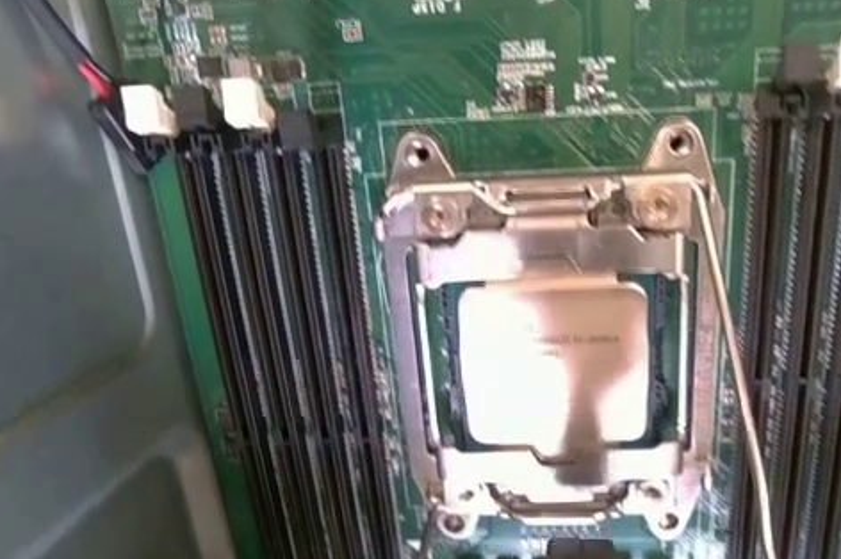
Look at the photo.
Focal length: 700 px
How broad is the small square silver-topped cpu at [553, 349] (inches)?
1.7 inches

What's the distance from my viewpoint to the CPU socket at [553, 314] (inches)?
6.2 inches

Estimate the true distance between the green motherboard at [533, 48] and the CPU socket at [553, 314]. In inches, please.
2.2 inches

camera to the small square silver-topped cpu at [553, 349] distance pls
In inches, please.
6.3 inches

